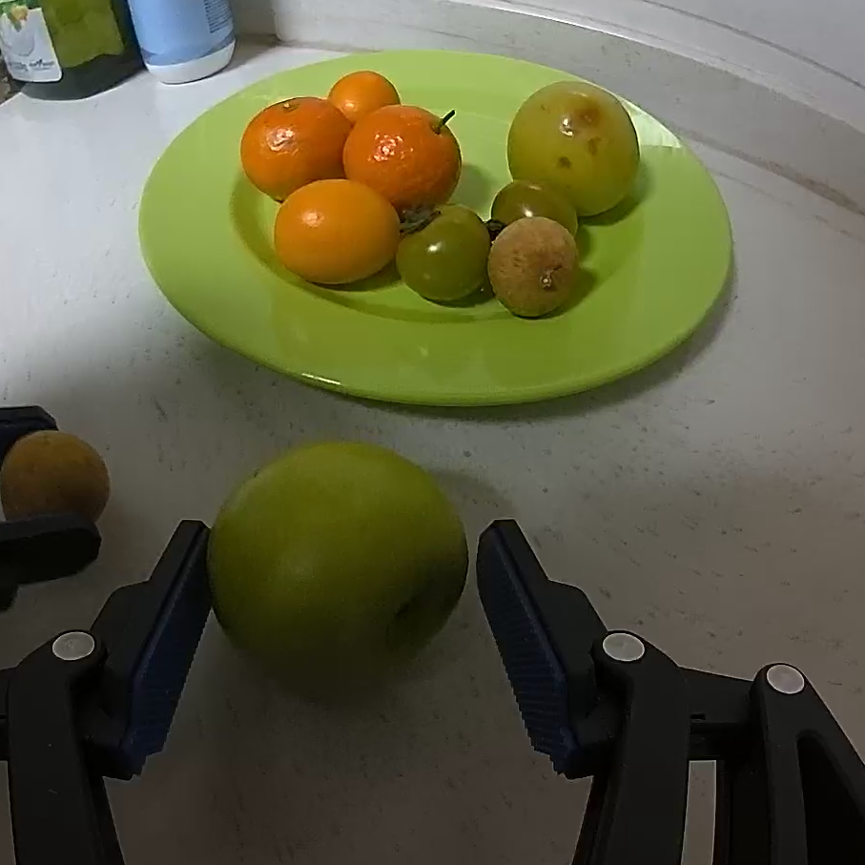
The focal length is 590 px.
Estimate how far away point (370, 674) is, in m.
0.093
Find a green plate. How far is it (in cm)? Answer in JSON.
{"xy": [654, 329], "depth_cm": 14.7}
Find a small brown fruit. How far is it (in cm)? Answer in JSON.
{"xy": [532, 269], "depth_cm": 15.1}
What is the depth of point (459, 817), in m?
0.095
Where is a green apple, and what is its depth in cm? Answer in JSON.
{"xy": [339, 567], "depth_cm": 8.8}
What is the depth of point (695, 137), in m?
0.248
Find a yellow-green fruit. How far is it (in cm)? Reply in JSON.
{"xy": [573, 148], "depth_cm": 17.0}
